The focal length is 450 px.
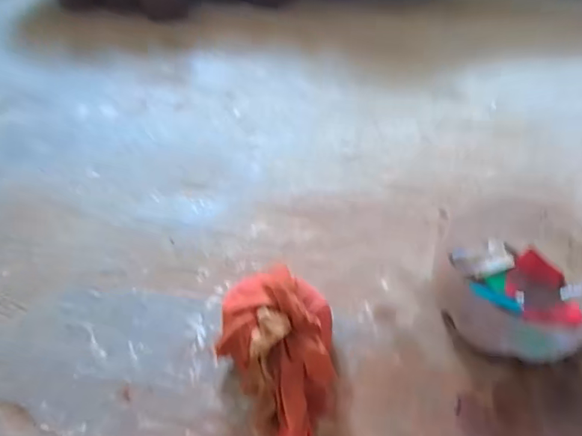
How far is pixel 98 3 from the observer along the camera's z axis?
4.570 ft

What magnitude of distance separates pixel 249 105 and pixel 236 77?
118 millimetres

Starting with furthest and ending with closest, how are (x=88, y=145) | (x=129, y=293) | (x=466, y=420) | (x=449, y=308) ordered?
(x=88, y=145) → (x=129, y=293) → (x=449, y=308) → (x=466, y=420)

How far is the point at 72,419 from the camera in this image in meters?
0.613

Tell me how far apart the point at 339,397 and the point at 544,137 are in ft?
2.523

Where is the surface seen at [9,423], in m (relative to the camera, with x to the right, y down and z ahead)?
(-0.382, 0.280, 0.613)

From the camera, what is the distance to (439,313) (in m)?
0.699

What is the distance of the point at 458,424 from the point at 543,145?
0.681 metres

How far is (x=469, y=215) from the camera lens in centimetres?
83.0

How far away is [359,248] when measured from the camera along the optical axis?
818 mm

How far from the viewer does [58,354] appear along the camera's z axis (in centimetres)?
67.5

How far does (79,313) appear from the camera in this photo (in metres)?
0.720

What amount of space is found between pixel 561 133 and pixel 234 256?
795mm

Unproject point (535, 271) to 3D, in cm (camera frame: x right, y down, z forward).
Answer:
(40.6, 8.9, 73.7)

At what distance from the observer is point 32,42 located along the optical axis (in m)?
1.198

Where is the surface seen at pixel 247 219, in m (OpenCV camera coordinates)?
(-0.082, 0.004, 0.864)

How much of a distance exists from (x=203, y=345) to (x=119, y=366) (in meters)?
0.124

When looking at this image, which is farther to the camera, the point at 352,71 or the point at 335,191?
the point at 352,71

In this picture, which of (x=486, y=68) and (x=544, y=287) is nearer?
(x=544, y=287)

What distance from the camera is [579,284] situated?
68.3 cm

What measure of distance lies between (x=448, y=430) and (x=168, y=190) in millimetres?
654

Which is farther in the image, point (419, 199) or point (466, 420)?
point (419, 199)

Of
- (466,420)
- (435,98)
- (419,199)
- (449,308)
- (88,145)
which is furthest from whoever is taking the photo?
(435,98)
